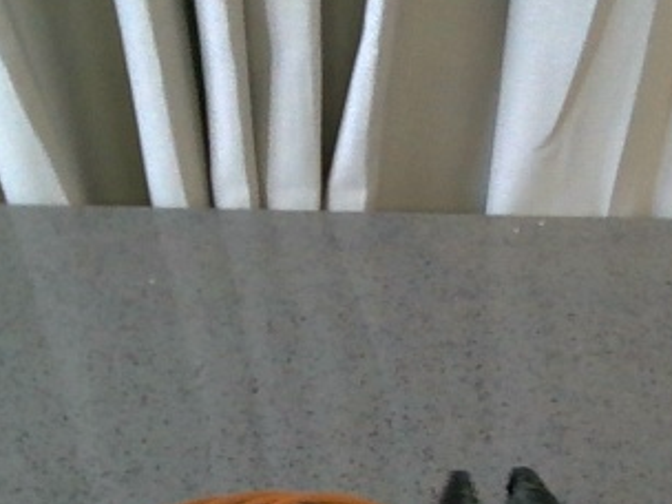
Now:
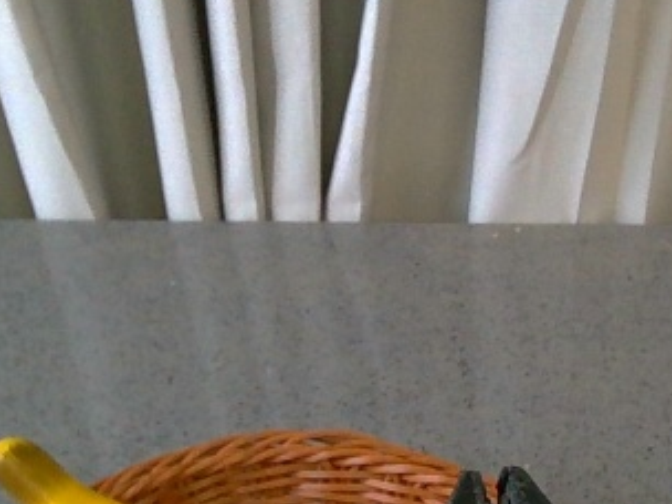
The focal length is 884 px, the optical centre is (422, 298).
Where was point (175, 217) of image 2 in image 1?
[158, 203]
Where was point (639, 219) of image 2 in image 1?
out of view
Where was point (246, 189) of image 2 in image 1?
[238, 173]
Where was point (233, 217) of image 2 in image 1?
[223, 204]
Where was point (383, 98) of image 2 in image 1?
[392, 74]
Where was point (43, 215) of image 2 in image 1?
[11, 198]
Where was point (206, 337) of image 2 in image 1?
[187, 347]
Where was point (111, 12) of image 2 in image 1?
out of view
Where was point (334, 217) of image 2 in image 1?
[336, 206]
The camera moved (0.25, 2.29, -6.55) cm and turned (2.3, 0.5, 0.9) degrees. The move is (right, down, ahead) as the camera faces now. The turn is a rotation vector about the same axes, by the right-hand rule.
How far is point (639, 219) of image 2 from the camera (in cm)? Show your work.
Match in image 1: out of view, so can't triangulate
Depth ≈ 61.7 cm
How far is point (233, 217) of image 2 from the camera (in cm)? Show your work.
Match in image 1: (223, 204)
Lens distortion: small
Without the rotation = (223, 204) rotated by (-2.3, -0.5, -0.9) degrees = (214, 243)
Disparity in y = 243 - 217 = 26 px
Pixels from centre = 243 - 298 = -55 px
Depth = (focal length · move down - pixels from centre · move ahead) / disparity = (884 · 2.29 - (-55) · (-6.55)) / 26 = (2024.36 - 360.25) / 26 = 1664.11 / 26 = 64.0 cm
